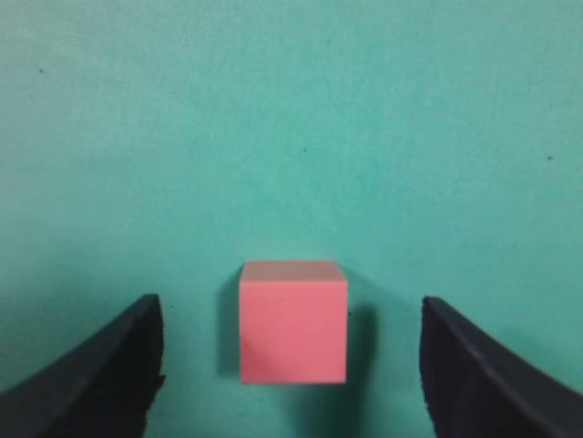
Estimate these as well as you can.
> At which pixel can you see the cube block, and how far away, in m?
(291, 321), 0.14 metres
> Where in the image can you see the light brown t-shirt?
I can't see the light brown t-shirt here.
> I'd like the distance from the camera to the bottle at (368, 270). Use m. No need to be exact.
I don't see any bottle in this image.
